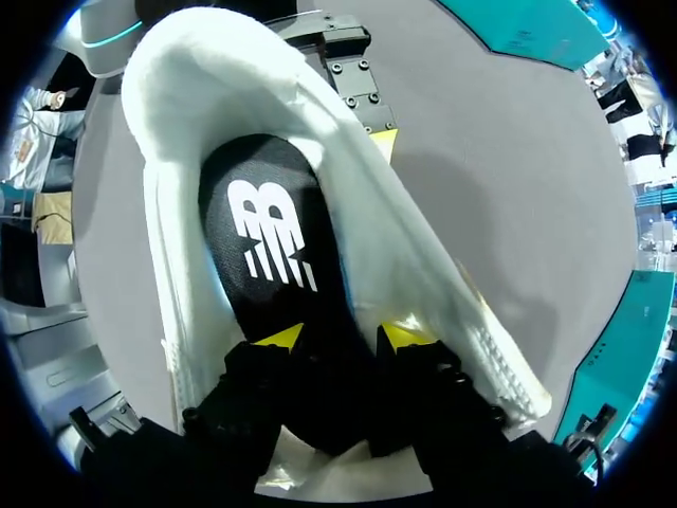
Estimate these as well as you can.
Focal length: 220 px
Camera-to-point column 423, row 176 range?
13.9 cm.
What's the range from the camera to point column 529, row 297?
13.7 cm.
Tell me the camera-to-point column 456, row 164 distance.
13.9 cm.
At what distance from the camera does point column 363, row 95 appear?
9.0 cm.
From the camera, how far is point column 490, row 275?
13.8 cm.
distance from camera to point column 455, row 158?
13.9 cm.
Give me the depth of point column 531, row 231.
13.7 cm.
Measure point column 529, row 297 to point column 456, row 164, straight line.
12.8 cm.
